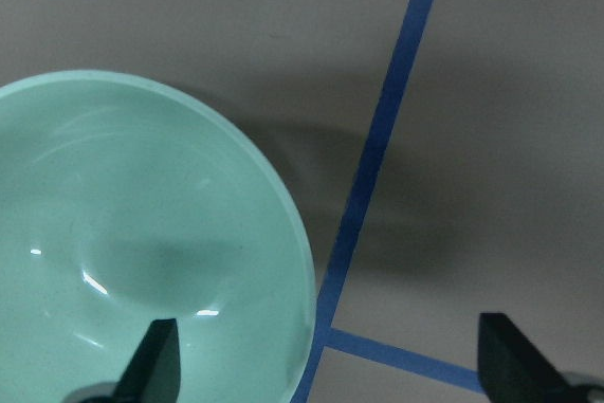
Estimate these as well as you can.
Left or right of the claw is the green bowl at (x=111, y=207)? Left
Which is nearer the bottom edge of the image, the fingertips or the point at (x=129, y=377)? The point at (x=129, y=377)
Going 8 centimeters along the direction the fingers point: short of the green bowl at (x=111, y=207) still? Nope
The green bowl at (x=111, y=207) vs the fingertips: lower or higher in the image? Higher
